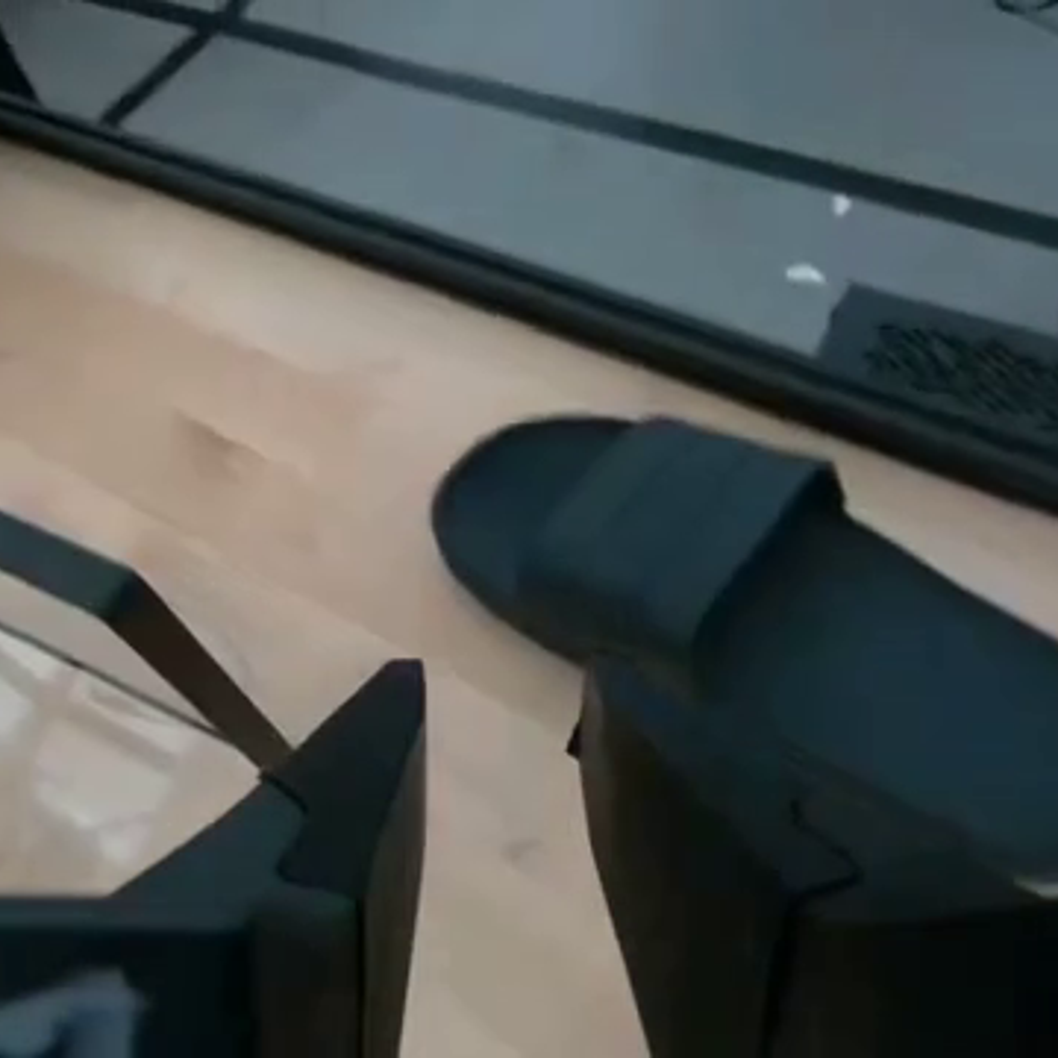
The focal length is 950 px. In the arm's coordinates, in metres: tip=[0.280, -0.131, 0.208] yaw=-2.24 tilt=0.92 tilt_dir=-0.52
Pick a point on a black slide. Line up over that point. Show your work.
Black slide: at (653, 542)
Going straight down, the gripper lands at: (578, 962)
Error right in the image ≈ 0.036 m
Error up in the image ≈ 0.115 m
Image right, in the arm's axes = (cos(yaw), sin(yaw)) = (cos(-2.24), sin(-2.24)) = (-0.620, -0.784)
Image up, in the arm's axes = (-sin(yaw), cos(yaw)) = (0.784, -0.620)
Move = error right × image right + error up × image up = 0.036 × (-0.620, -0.784) + 0.115 × (0.784, -0.620) = (0.068, -0.100) m
New position = tip + move = (0.280, -0.131) + (0.068, -0.100) = (0.348, -0.231) m
Distance to move = √(0.068² + (-0.100)²) = 0.121 m
Lined up already (within 0.02 m)? 0.121 ≥ 0.02, so no
